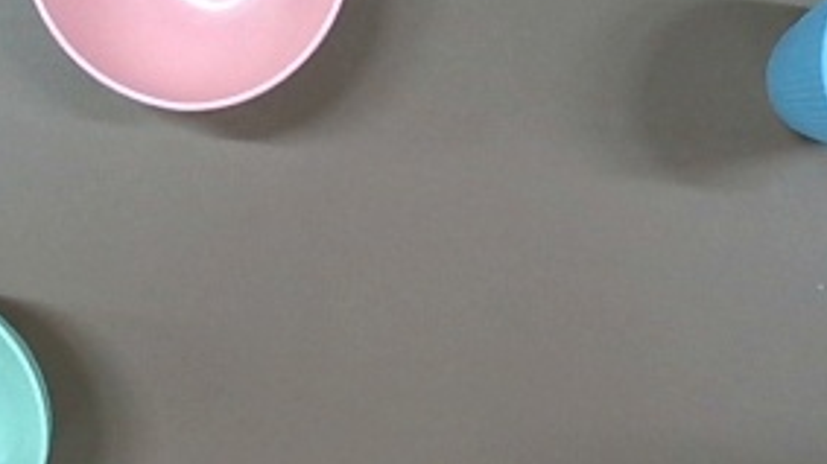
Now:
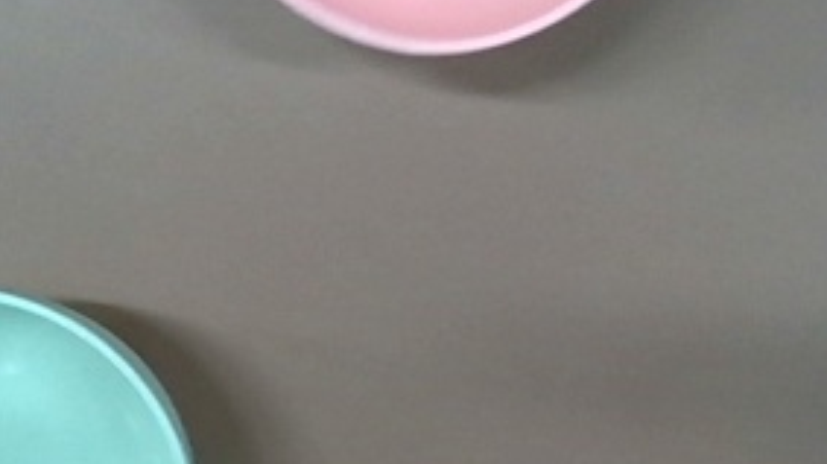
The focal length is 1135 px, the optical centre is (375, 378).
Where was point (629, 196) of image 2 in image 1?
[348, 208]
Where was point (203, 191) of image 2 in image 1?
[55, 211]
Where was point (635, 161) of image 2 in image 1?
[350, 183]
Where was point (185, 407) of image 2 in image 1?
[46, 364]
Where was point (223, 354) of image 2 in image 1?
[73, 327]
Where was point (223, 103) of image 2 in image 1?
[67, 150]
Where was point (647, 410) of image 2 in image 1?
[371, 357]
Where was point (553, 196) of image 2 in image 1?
[296, 209]
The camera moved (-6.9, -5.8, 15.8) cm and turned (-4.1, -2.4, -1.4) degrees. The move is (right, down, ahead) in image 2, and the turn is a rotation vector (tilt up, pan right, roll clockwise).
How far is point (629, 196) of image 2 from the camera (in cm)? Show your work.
Match in image 1: (348, 208)
Lens distortion: small
Corrected for the turn = (348, 208) rotated by (4.1, 2.4, 1.4) degrees = (401, 124)
Shift in x = 401 - 629 = -228 px
Pixels from centre = 401 - 375 = 26 px
Depth = (focal length · move right - pixels from centre · move ahead) / shift = (1135 · (-6.9) - 26 · 15.8) / (-228) = (-7831.5 - 410.8) / (-228) = -8242.3 / (-228) = 36.2 cm
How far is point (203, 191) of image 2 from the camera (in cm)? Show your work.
Match in image 1: (55, 211)
Lens distortion: small
Corrected for the turn = (55, 211) rotated by (4.1, 2.4, 1.4) degrees = (107, 122)
Shift in x = 107 - 203 = -96 px
Pixels from centre = 107 - 375 = -268 px
Depth = (focal length · move right - pixels from centre · move ahead) / shift = (1135 · (-6.9) - (-268) · 15.8) / (-96) = (-7831.5 - (-4234.4)) / (-96) = -3597.1 / (-96) = 37.5 cm
